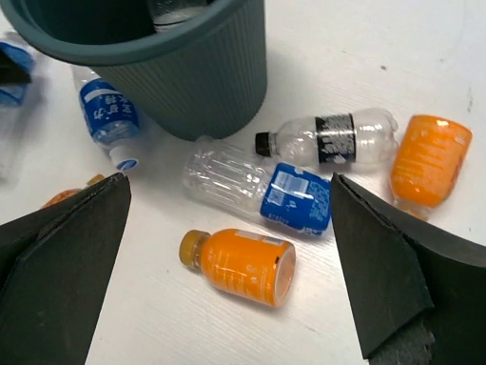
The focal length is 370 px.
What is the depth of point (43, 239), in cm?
8.6
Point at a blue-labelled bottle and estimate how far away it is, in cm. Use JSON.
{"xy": [239, 181], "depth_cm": 39.9}
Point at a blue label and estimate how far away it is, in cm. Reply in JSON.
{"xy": [296, 200], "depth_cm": 37.6}
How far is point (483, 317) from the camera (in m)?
0.057
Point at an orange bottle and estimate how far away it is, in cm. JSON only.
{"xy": [249, 265], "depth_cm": 35.2}
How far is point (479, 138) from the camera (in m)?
0.432
